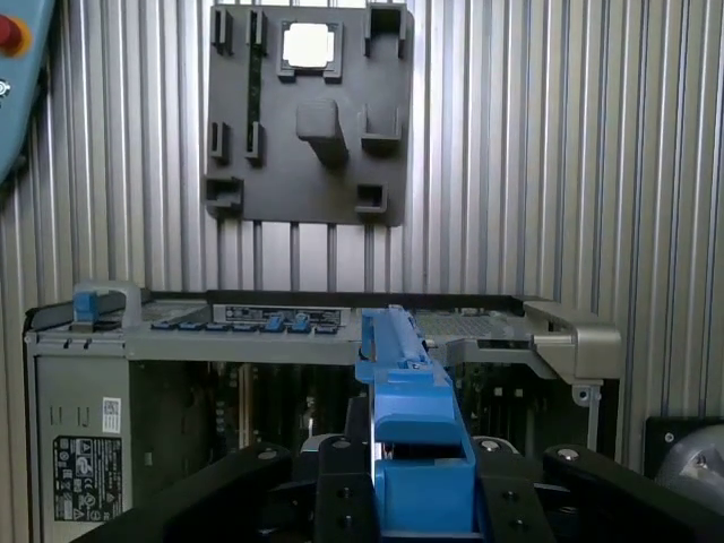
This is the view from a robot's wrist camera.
<question>Depth-wise, how much farther is the point at (19, 442) than the point at (63, 329) (cm)? A rough figure will do.</question>
<answer>17 centimetres</answer>
<question>Using depth, how far is the point at (545, 120) from the point at (283, 230) (cm)? A rough figure will do.</question>
<answer>29 centimetres</answer>
<question>how far away is the point at (85, 113) from the camera in this shot
In cm, please. A rough figure will do.</question>
<answer>46 centimetres</answer>
